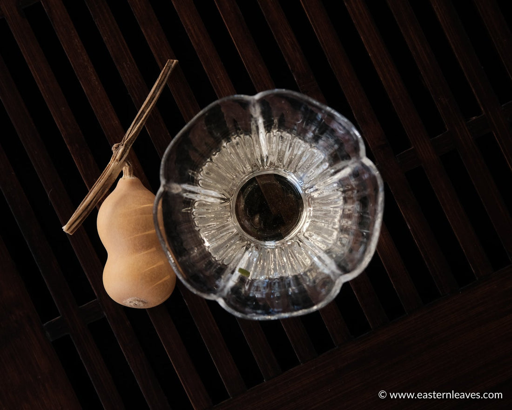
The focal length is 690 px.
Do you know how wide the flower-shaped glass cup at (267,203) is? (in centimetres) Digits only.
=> 9
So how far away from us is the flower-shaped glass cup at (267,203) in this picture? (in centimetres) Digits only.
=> 29
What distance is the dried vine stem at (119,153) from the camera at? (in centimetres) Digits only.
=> 29
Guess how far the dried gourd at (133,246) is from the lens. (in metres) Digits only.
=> 0.29
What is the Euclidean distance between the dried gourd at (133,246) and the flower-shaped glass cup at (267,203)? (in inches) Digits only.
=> 2
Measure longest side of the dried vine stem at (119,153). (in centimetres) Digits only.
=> 9
